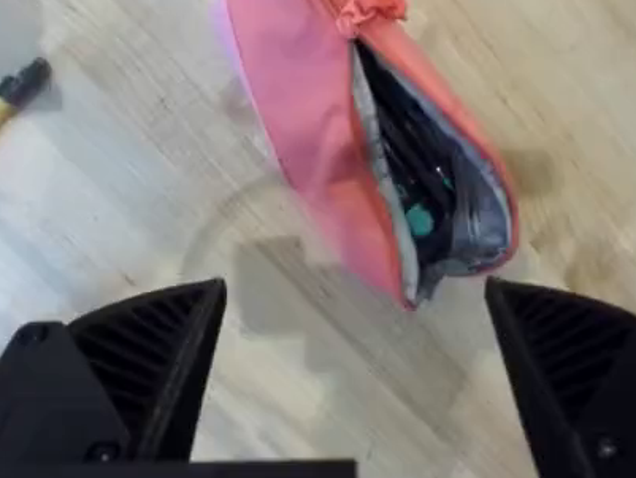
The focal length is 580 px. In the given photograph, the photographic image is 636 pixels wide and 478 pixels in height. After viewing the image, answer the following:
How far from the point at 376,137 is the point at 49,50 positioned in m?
0.214

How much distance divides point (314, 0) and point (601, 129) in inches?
8.53

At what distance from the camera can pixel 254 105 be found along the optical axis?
340 millimetres

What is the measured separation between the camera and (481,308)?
39.1cm

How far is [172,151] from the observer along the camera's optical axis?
37.5 centimetres

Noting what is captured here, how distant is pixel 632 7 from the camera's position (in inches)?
14.33

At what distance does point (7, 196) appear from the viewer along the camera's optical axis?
37.8 centimetres

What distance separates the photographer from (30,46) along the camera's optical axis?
1.200 ft

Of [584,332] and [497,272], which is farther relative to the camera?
[497,272]

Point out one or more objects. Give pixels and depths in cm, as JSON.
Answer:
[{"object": "bag", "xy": [310, 111], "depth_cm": 31.2}]

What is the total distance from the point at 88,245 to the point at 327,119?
0.184 metres

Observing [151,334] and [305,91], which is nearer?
[151,334]

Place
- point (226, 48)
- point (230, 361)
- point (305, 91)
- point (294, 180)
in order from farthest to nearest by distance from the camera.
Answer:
point (230, 361), point (226, 48), point (294, 180), point (305, 91)

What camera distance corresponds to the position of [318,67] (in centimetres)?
29.7

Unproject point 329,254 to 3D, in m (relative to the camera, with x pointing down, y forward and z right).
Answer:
(0.011, 0.385, 0.008)

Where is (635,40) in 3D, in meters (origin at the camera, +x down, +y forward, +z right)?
(-0.129, 0.367, 0.206)

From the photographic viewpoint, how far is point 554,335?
14.6cm

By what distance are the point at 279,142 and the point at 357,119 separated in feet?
0.189
